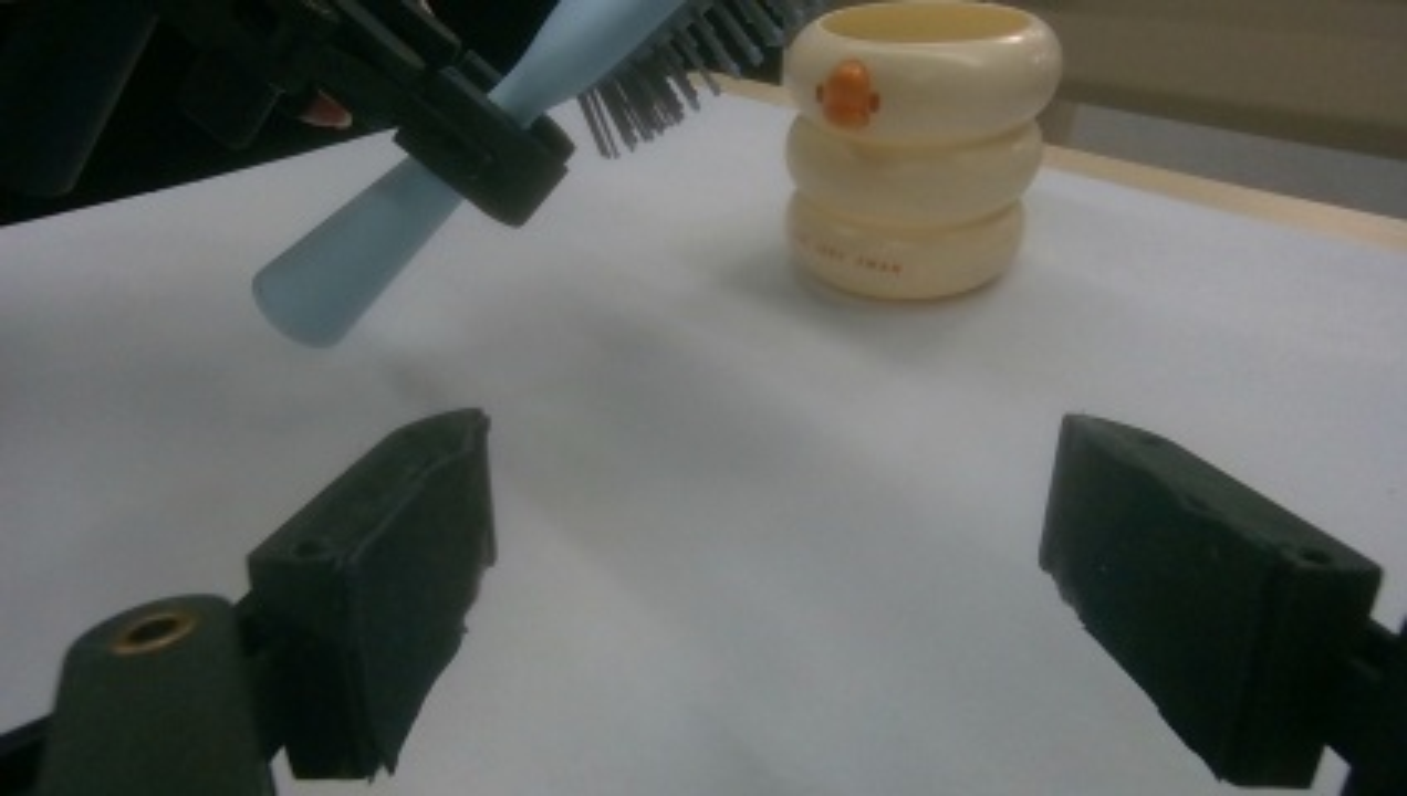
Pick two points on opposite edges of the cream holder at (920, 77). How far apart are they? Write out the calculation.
True size ~ 9.8 cm
Opposite edges: (788, 150), (1040, 150)
Size in the image = 1040 - 788 = 252 px
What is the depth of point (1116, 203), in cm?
37.0
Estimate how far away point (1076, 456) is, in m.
0.092
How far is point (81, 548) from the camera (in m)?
0.219
